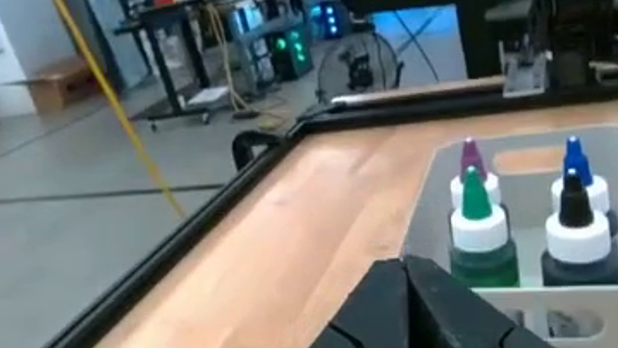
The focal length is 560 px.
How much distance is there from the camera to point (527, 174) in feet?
1.351

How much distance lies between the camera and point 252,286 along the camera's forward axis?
0.471 meters

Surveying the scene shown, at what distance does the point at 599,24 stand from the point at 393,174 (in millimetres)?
305

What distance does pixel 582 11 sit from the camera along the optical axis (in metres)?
0.613

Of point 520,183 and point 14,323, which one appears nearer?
point 520,183

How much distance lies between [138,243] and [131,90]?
350.3cm

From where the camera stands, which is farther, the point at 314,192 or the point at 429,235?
the point at 314,192

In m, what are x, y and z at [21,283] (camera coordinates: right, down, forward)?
(-1.336, 0.511, 2.676)

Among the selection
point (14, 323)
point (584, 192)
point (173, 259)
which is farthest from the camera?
point (14, 323)

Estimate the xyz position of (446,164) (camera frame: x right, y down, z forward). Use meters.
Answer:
(0.106, -0.007, 0.422)

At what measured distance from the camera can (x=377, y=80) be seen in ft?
11.859

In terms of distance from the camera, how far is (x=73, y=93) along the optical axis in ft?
21.074

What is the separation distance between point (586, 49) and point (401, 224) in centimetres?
34.4

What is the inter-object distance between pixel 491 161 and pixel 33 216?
3635mm

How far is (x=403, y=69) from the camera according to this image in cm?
355.7

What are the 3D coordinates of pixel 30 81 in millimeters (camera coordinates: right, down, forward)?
(-3001, -993, 6198)

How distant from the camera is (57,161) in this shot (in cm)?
470.9

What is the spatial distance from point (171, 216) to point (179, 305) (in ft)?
8.466

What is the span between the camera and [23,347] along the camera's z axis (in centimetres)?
214.0

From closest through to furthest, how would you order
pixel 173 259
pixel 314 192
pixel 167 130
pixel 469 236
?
pixel 469 236
pixel 173 259
pixel 314 192
pixel 167 130

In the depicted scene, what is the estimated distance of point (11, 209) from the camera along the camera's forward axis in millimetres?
3782

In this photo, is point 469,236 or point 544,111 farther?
point 544,111

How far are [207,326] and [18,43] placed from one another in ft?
21.734
